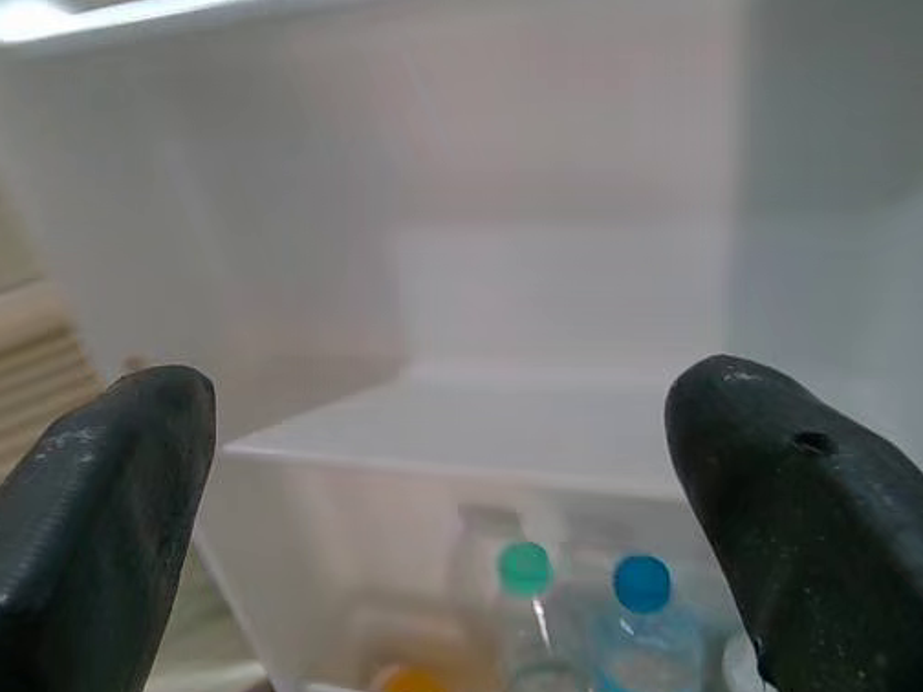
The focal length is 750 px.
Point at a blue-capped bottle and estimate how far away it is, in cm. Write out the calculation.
Pixel: (649, 641)
Opposite edges: (595, 650), (703, 654)
Apparent size = √((703 - 595)² + (654 - 650)²) = 108 px
Actual size ≈ 6.2 cm
Distance = focal length × actual size / apparent size = 750 × 6.2 / 108 = 43.1 cm
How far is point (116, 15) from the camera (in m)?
0.252
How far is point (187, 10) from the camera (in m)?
0.237
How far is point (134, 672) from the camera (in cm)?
7.6
